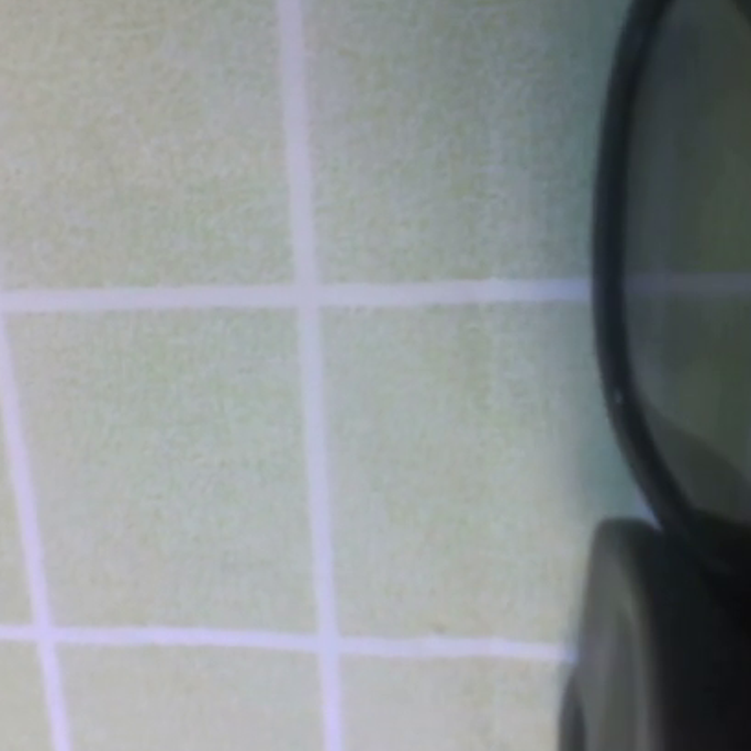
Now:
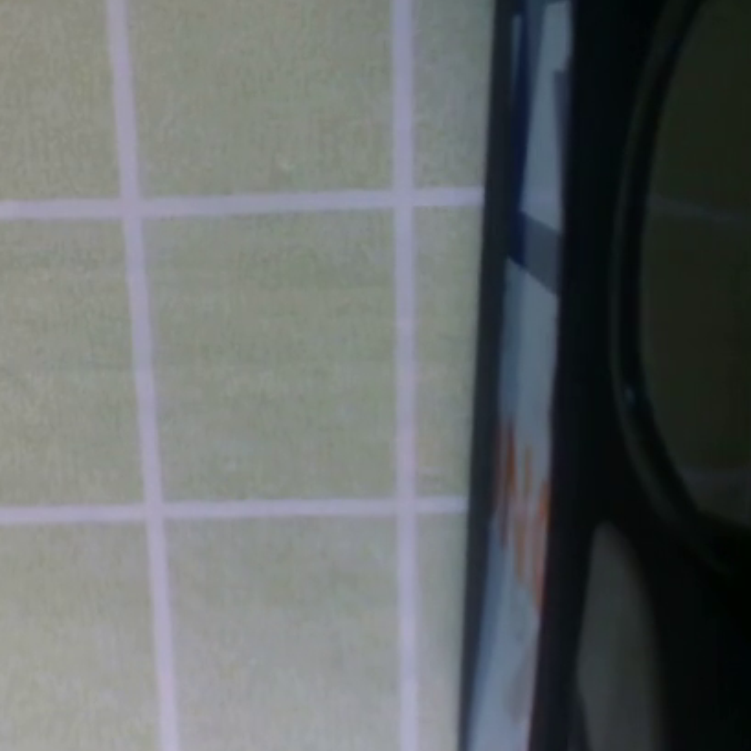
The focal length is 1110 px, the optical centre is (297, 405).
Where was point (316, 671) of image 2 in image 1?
out of view
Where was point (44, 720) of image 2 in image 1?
out of view
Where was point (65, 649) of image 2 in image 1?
out of view
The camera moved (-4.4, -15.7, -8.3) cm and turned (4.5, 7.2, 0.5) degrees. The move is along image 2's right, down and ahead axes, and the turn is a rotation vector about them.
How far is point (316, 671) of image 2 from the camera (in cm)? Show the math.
Match in image 1: out of view, so can't triangulate
Depth by eye ≈ 18.2 cm
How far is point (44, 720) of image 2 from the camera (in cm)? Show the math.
Match in image 1: out of view, so can't triangulate
Depth by eye ≈ 18.5 cm
